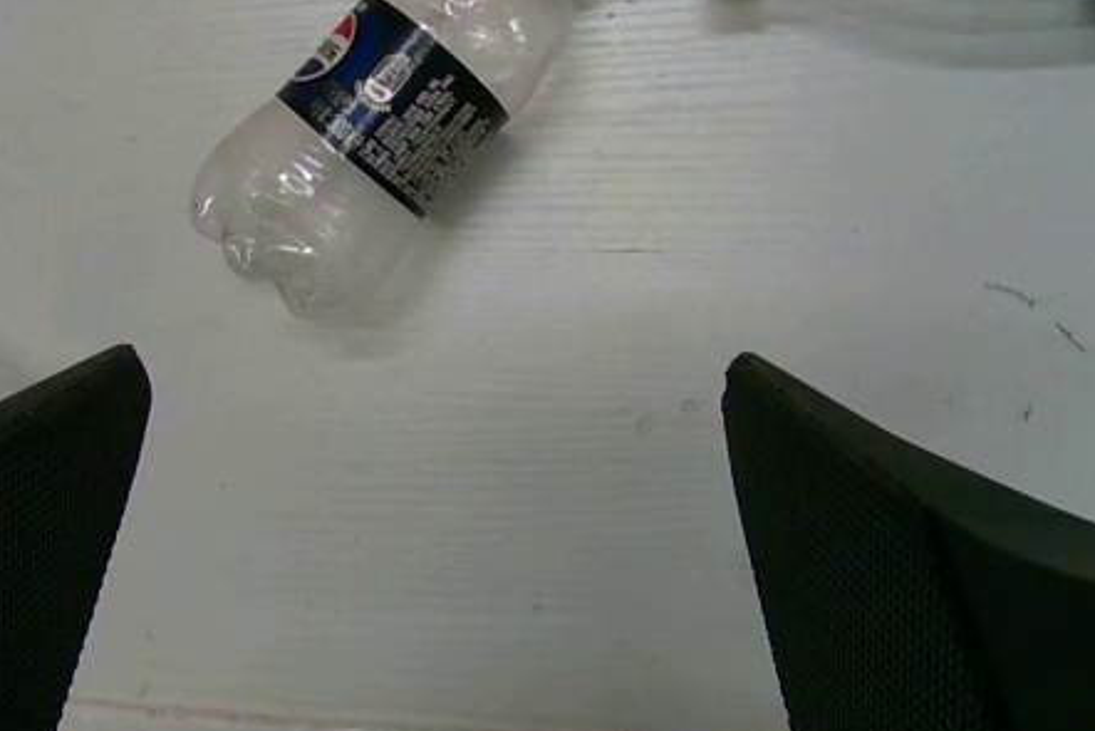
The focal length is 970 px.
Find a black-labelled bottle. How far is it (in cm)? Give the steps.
Location: (315, 192)
Edges: (347, 14), (495, 134)
Size in pixels = sqrt((495 - 347)**2 + (134 - 14)**2) = 191 px
Actual size ~ 5.4 cm
Distance = focal length * actual size / size in pixels = 970 * 5.4 / 191 = 27.4 cm
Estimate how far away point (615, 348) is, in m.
0.310
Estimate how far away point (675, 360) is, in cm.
30.7
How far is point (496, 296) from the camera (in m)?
0.316
